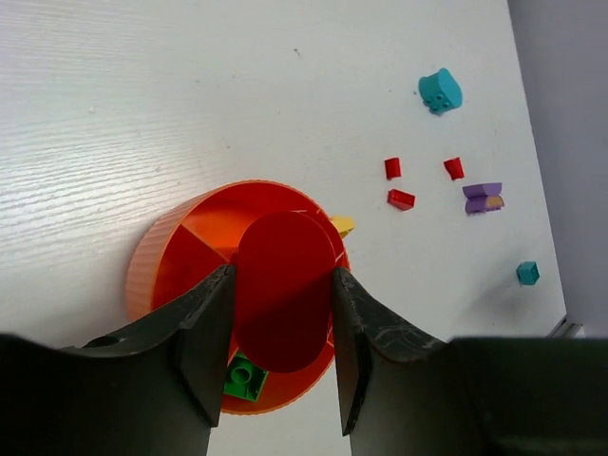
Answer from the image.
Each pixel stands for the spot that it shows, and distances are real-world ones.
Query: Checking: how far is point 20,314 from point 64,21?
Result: 0.207 m
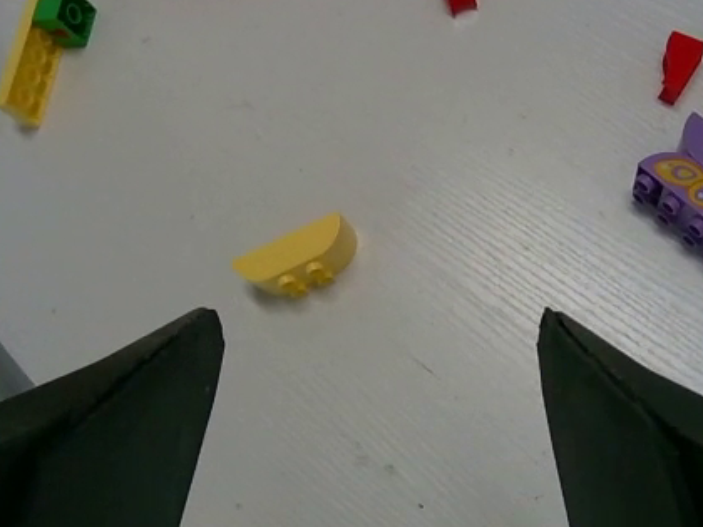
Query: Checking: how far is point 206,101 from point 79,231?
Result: 0.115 m
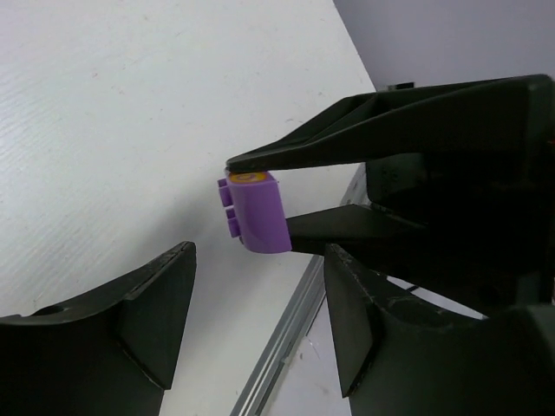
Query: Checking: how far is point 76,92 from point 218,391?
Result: 0.287 m
